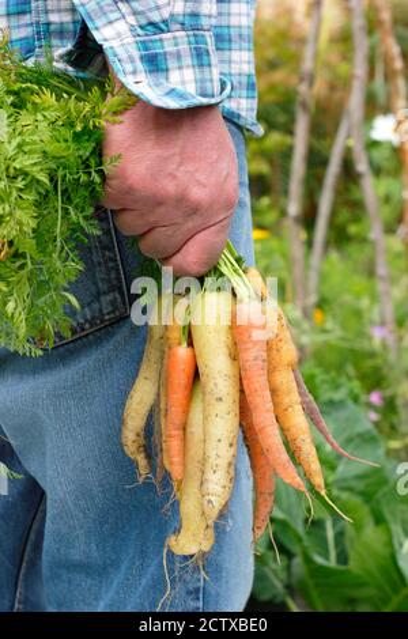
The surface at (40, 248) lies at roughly 39.0 inches from the camera.
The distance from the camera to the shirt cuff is 38.9 inches.
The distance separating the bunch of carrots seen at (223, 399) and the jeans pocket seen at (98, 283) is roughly 5.0 inches.
